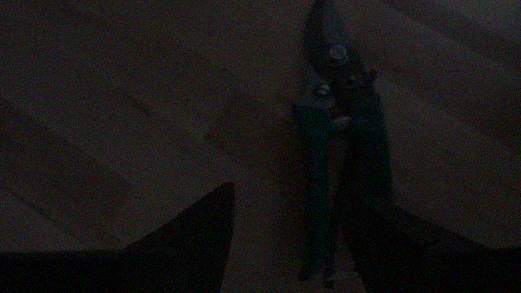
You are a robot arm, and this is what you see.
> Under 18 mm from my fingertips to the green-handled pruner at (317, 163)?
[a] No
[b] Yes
[a]
